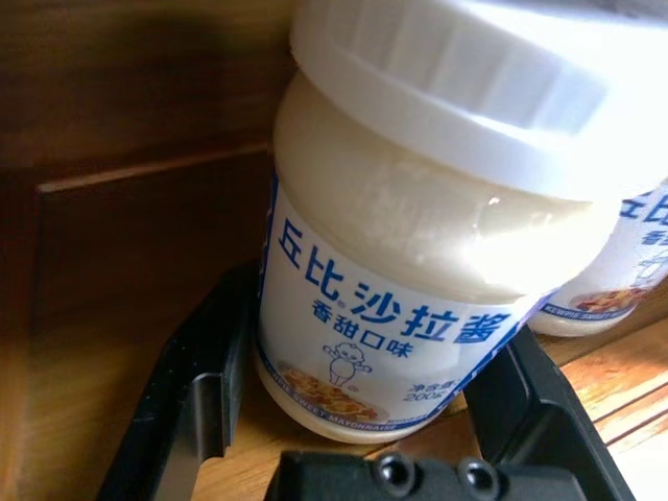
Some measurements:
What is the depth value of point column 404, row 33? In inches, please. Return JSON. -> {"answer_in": 1.8}
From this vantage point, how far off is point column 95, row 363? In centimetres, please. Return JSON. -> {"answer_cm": 10.3}
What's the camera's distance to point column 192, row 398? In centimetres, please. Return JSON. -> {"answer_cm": 6.8}
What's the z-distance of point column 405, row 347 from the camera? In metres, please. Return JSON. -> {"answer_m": 0.064}
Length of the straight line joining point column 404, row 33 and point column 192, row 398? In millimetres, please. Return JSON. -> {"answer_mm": 62}
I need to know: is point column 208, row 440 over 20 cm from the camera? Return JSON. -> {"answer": false}
